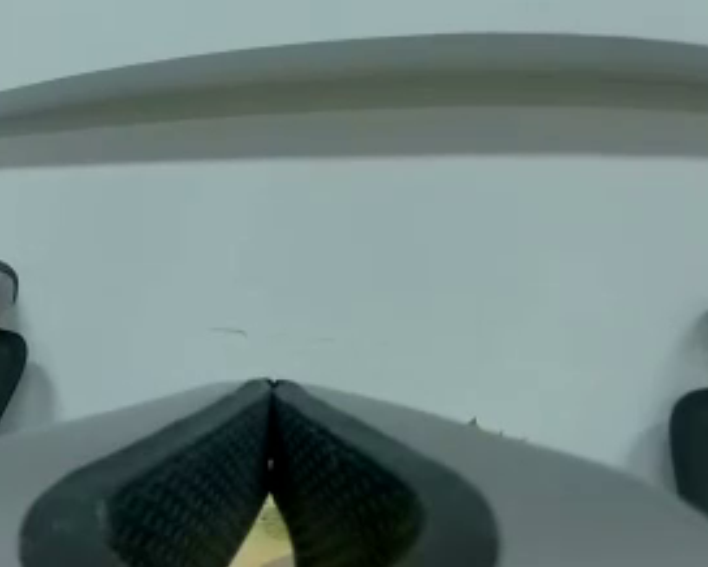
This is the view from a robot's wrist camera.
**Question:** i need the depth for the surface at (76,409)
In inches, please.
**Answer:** About 29.8in

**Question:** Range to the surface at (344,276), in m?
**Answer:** About 0.705m

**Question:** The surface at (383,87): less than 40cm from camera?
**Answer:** No

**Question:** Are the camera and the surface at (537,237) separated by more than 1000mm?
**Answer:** No

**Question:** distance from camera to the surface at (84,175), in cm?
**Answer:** About 73.0cm

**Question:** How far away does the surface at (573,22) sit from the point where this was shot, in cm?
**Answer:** About 50.6cm

